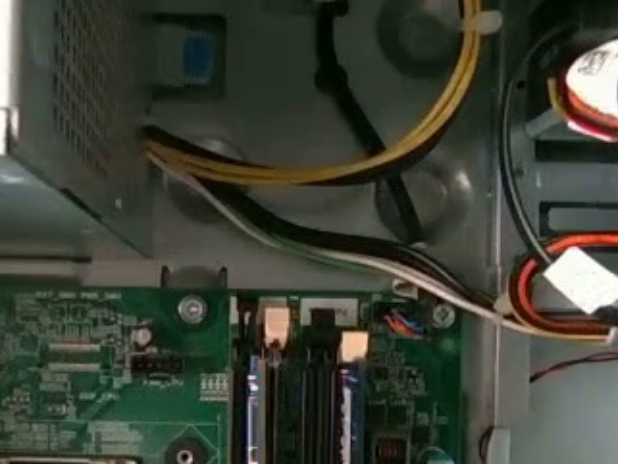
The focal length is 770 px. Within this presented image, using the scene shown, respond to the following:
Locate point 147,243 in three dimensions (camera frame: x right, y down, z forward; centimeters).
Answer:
(-4.6, 0.3, 21.6)

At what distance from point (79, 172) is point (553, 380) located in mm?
175

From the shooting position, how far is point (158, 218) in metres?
0.231

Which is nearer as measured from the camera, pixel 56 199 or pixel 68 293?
pixel 56 199

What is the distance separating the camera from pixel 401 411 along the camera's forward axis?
0.727 ft

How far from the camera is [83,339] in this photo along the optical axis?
21.6 cm

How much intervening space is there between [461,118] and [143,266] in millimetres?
106

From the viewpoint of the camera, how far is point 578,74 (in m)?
0.183

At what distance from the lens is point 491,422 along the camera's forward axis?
0.765 feet

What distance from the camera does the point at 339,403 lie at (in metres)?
0.206

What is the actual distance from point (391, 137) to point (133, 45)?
3.45 inches

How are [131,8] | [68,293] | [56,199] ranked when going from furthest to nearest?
[68,293], [131,8], [56,199]

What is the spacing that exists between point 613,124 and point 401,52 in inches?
3.33

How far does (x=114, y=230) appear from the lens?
15.6cm

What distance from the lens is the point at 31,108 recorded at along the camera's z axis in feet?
0.286

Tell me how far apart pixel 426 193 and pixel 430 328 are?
0.138 ft

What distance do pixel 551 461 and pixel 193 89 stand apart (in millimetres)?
159

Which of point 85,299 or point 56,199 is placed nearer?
point 56,199

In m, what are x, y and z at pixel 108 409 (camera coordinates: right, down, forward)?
(-0.058, 0.051, 0.213)

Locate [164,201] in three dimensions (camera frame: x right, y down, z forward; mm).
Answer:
(-44, -9, 232)

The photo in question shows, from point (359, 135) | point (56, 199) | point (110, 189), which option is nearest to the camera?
point (56, 199)

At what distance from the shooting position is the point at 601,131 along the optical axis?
178 mm
